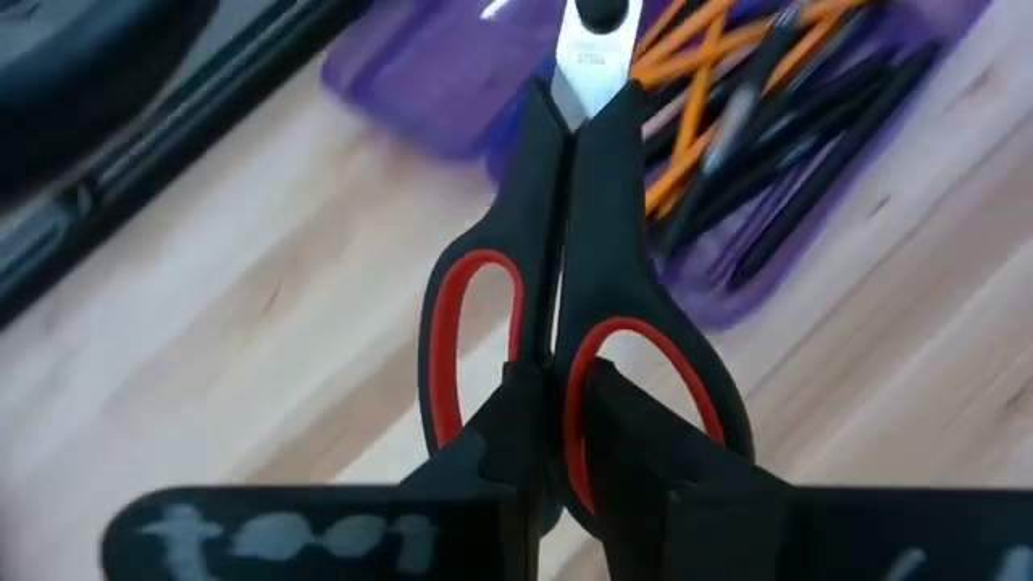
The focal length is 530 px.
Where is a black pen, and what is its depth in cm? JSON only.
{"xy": [915, 65], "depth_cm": 23.2}
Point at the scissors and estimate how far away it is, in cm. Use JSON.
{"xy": [560, 226], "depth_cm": 9.8}
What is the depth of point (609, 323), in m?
0.093
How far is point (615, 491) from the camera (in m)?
0.083
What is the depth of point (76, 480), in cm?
27.8
